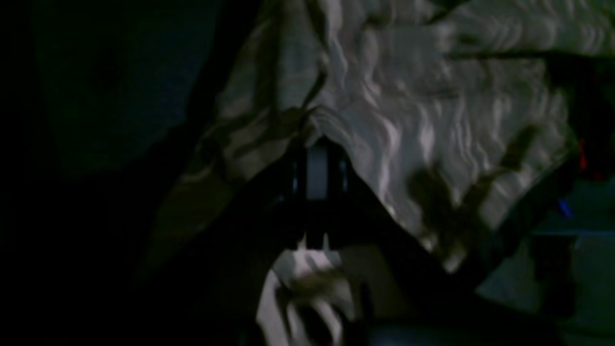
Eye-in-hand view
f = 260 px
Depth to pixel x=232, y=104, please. ~16.4 cm
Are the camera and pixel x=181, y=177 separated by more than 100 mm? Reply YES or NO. YES
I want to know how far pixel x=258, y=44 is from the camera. ~17.0 cm
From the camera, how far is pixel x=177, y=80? ~15.9 cm
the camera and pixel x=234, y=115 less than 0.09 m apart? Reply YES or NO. NO
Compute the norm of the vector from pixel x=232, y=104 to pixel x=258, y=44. ~4.4 cm
